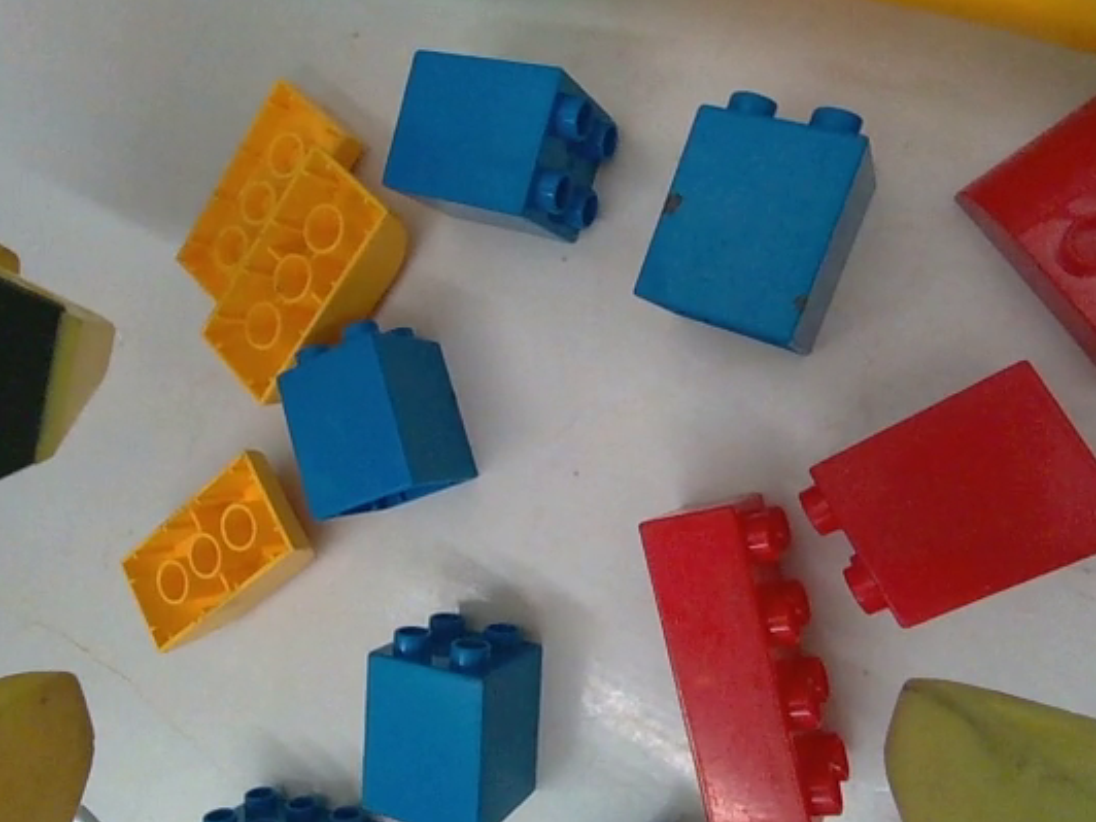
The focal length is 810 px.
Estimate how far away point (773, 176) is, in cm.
14.7
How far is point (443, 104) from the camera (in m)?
0.181
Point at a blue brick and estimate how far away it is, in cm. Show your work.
Location: (767, 198)
Edge pixels: (722, 327), (796, 121)
Apparent size = √((796 - 722)² + (327 - 121)²) = 219 px
Physical size ≈ 3.9 cm
Depth = focal length × physical size / apparent size = 810 × 3.9 / 219 = 14.4 cm
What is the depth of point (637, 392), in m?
0.192
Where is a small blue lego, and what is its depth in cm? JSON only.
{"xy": [452, 693], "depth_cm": 18.0}
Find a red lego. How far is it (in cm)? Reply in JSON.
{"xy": [773, 771], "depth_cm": 14.8}
